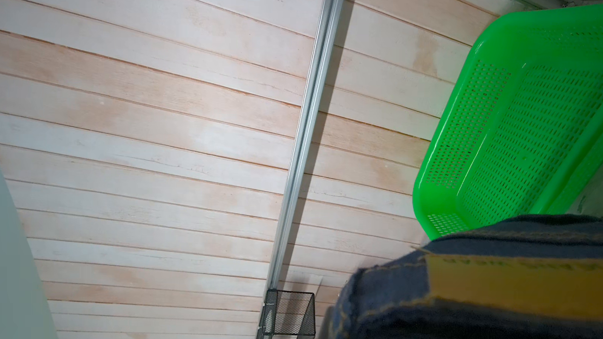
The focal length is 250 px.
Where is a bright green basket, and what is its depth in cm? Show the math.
Position in the image: (554, 87)
Opposite edges: (461, 71), (597, 167)
Size in the image = sqrt((597 - 461)**2 + (167 - 71)**2) = 166 px
True size ~ 25.0 cm
Distance from the camera = focal length * true size / size in the image = 250 * 25.0 / 166 = 37.7 cm
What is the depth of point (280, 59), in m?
0.455
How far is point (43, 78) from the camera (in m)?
0.433
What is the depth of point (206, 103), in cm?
47.9
